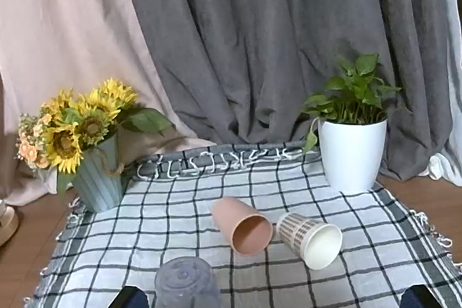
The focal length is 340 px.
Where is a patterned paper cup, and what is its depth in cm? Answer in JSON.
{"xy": [309, 238], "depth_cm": 49.2}
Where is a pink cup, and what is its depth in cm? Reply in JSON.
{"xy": [243, 226], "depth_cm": 57.7}
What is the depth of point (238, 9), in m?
0.66
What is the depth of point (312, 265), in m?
0.51
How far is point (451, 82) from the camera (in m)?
0.65
